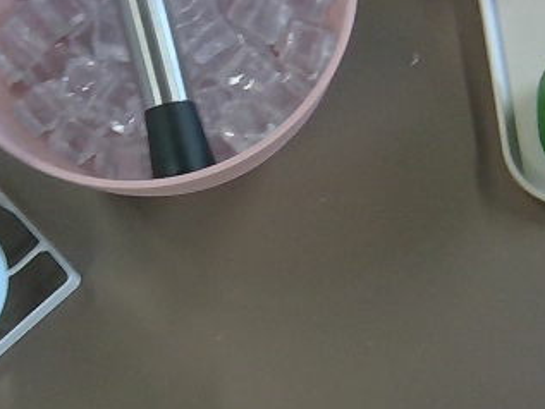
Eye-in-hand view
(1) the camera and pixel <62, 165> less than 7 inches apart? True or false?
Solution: false
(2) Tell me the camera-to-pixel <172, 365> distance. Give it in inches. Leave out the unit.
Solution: 16.5
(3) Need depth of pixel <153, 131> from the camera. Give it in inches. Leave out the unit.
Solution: 14.3
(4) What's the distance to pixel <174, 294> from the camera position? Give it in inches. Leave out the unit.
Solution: 16.9
